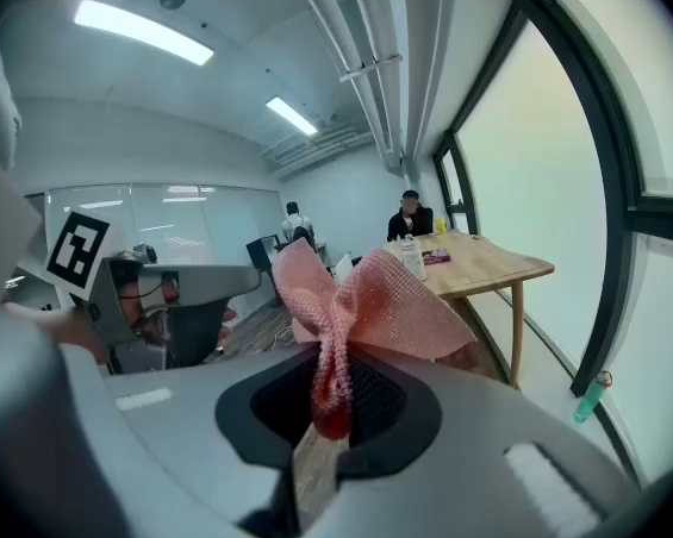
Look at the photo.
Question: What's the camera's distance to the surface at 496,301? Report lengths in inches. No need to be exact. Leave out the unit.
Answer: 50

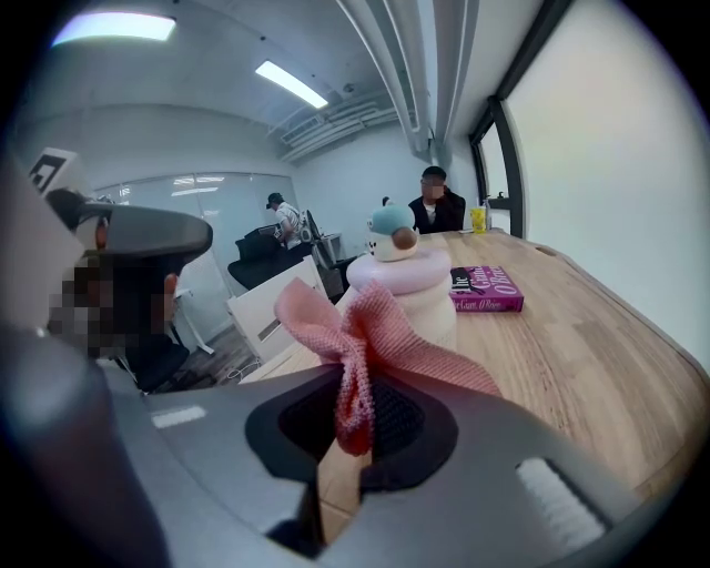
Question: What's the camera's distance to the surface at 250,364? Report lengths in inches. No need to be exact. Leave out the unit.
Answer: 50

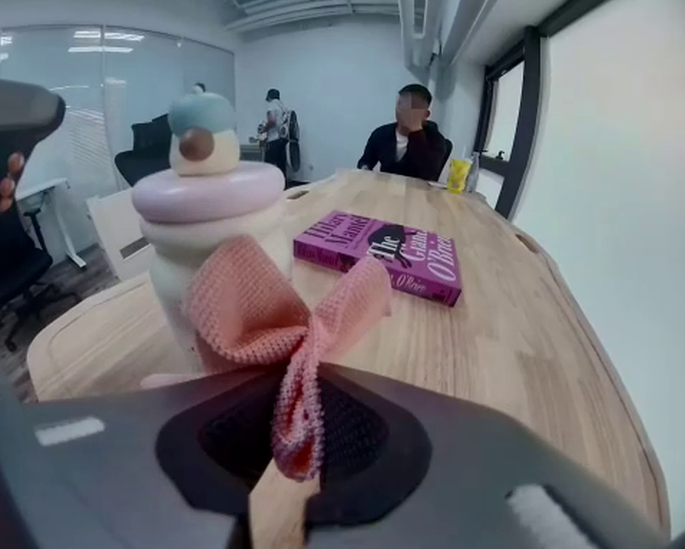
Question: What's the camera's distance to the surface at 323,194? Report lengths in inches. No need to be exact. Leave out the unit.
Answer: 26

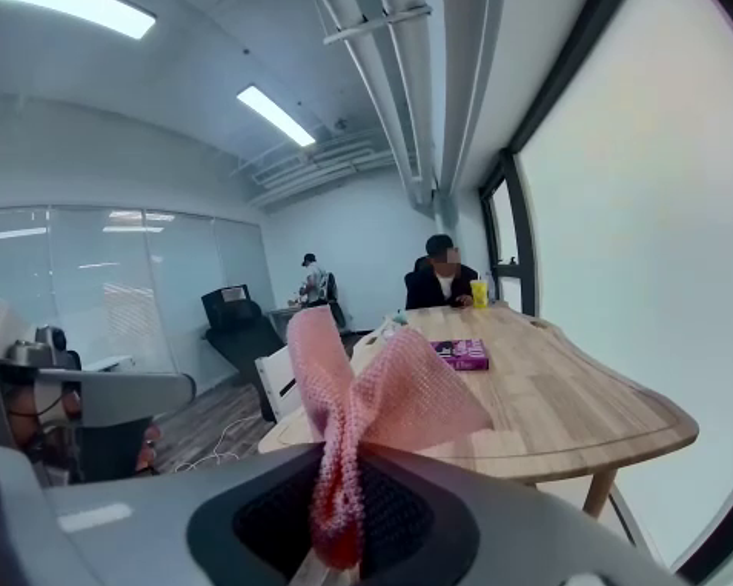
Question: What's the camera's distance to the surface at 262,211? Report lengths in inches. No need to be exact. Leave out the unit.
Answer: 160

